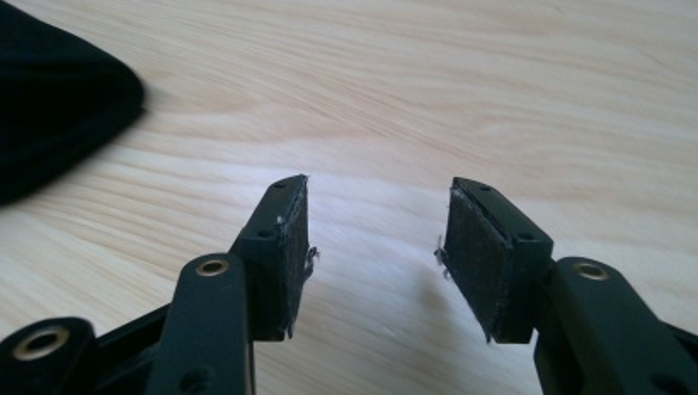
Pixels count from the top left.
> Report the depth value at the surface at (x=671, y=184).
Approx. 5.3 inches
> Along the viewing direction, how far away is the surface at (x=135, y=273)?
Approx. 4.9 inches
> For this photo, is the surface at (x=363, y=218) or the surface at (x=266, y=315) closer to the camera?
The surface at (x=266, y=315)
> How far is the surface at (x=31, y=130) from where the picture was taken?
Approx. 5.9 inches
> How far away from the viewer does the surface at (x=552, y=200) sit?
Approx. 5.2 inches
> Depth reading at the surface at (x=143, y=240)?
Approx. 5.1 inches
> Could you tell me how far apart the surface at (x=552, y=200) and the surface at (x=363, y=218) really are?
Approx. 2.7 inches
